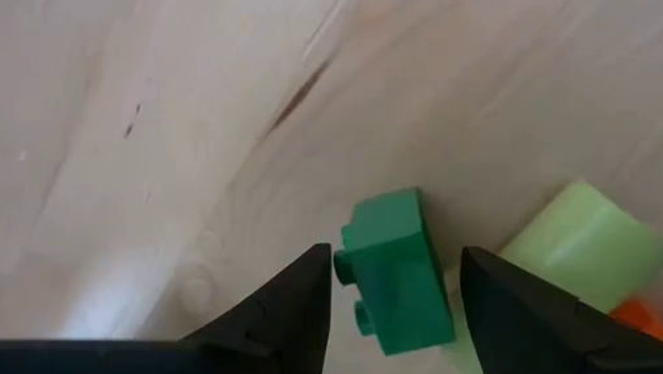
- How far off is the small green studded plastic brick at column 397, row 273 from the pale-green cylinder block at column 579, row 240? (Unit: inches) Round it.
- Around 2 inches.
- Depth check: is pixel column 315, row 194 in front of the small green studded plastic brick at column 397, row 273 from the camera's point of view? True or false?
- False
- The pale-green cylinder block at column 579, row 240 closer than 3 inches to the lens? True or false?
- False
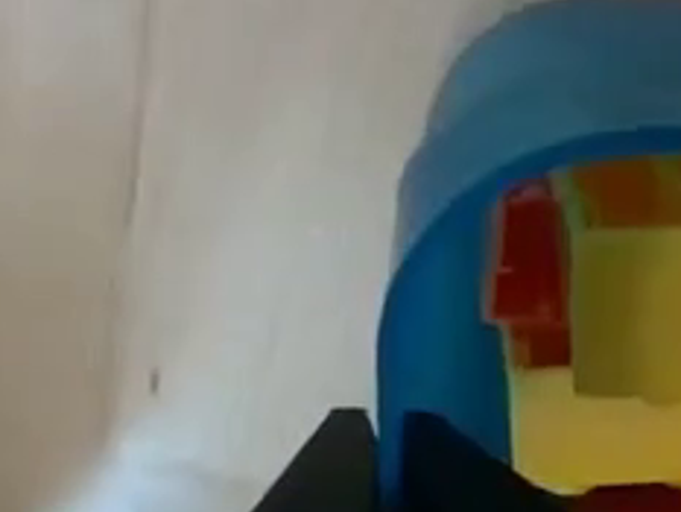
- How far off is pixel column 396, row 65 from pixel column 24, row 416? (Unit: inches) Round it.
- Around 4 inches.
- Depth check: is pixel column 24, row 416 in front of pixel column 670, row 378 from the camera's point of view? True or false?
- False
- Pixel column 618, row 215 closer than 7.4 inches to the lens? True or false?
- True
